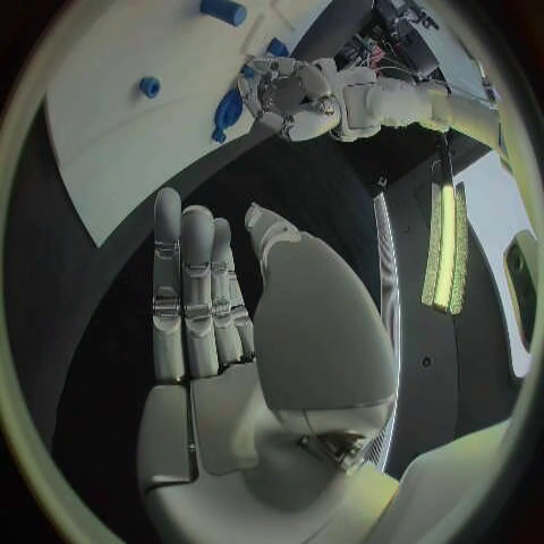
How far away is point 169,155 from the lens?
0.524ft

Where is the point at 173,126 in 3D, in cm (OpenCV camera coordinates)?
(-11.5, -14.0, 13.1)

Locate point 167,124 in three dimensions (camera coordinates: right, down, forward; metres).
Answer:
(-0.115, -0.133, 0.119)

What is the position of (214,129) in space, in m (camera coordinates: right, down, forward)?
(-0.094, -0.196, 0.211)

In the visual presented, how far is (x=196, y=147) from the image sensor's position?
205 millimetres

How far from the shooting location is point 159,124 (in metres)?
0.109

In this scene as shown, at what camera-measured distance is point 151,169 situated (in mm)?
143

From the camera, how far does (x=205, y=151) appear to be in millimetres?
237

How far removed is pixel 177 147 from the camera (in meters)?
0.164

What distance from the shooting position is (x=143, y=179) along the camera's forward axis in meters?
0.140

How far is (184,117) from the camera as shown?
0.134 m

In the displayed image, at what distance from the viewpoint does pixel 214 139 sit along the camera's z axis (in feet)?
0.735
